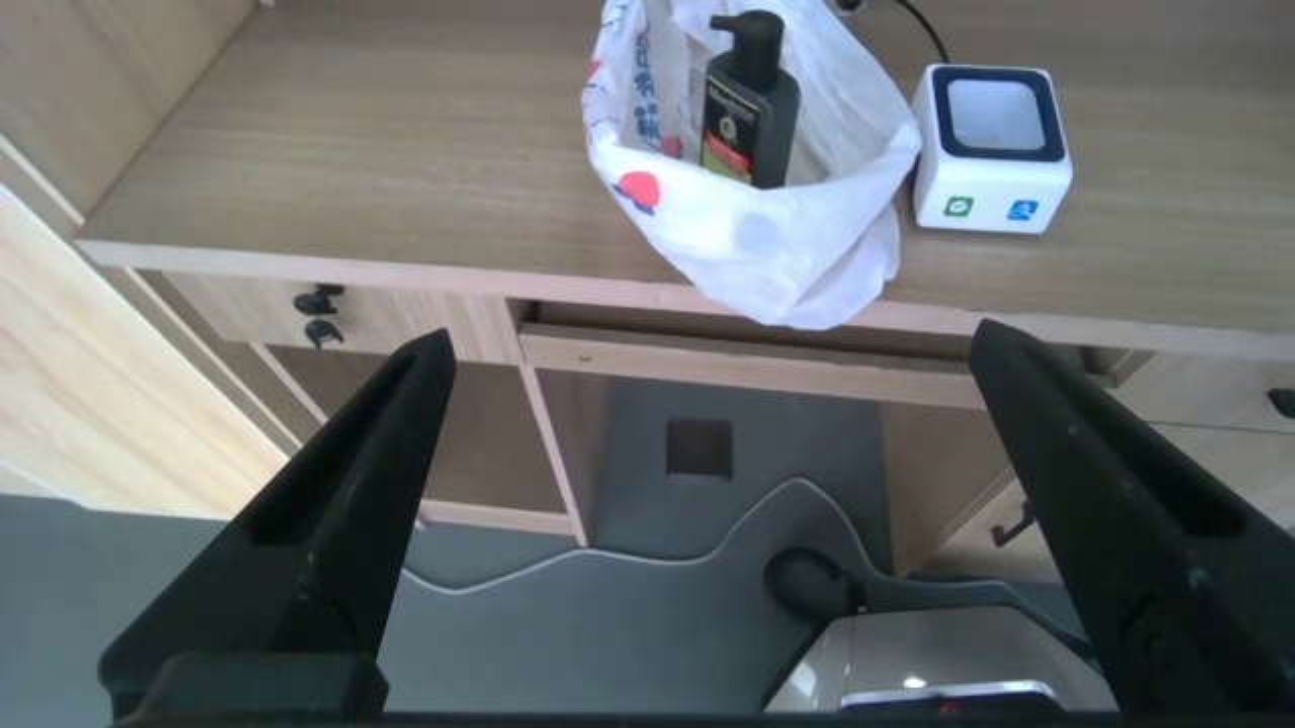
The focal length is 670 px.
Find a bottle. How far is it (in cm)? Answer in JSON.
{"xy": [753, 89], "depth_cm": 42.7}
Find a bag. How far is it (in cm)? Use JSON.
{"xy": [784, 251], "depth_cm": 39.3}
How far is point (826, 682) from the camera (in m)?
0.803
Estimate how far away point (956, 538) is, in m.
0.860
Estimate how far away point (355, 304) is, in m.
0.545
